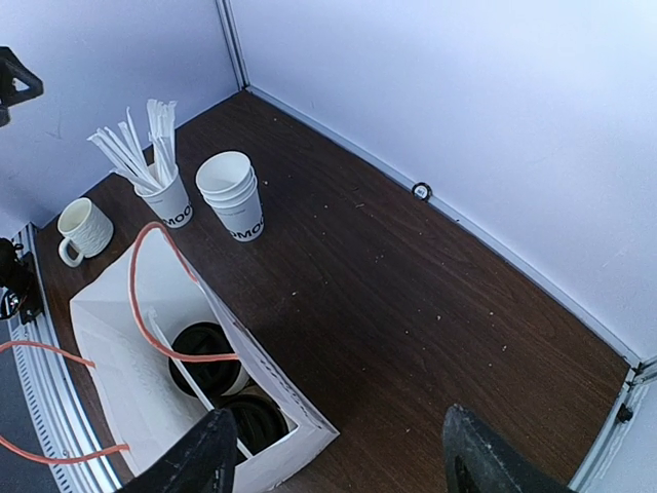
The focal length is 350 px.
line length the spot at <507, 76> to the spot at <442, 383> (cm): 42.4
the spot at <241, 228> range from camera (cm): 56.5
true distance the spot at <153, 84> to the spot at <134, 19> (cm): 18.7
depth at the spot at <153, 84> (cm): 75.0
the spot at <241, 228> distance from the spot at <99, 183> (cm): 48.6
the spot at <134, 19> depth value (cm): 60.3
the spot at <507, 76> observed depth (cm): 37.9
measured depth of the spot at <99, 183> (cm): 73.2
